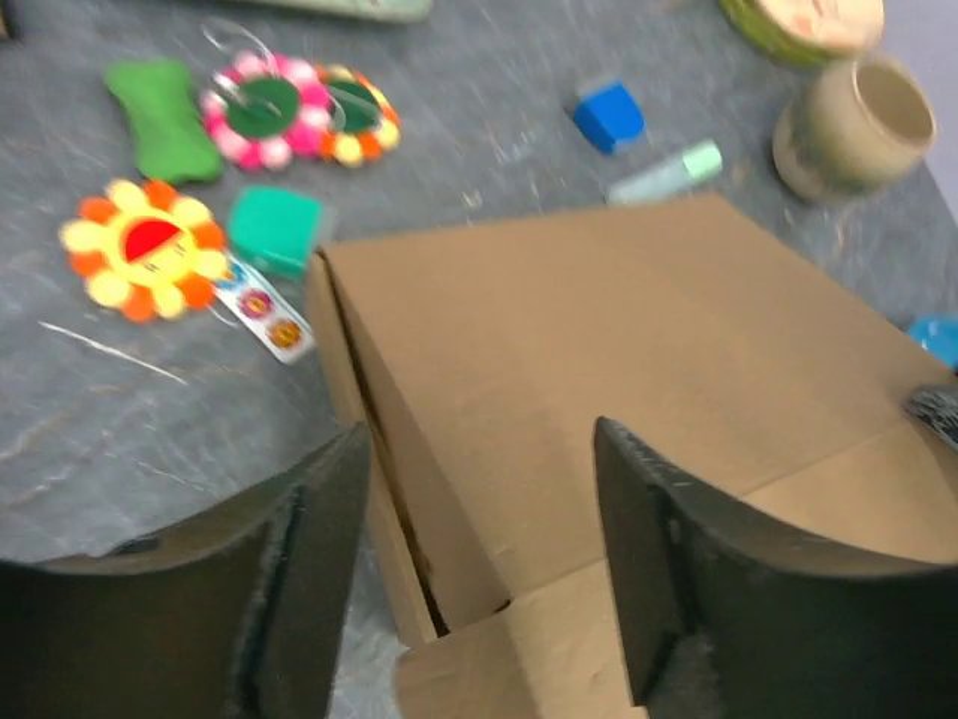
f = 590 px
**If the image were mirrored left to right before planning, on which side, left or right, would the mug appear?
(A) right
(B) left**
B

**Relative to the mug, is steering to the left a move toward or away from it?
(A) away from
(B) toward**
A

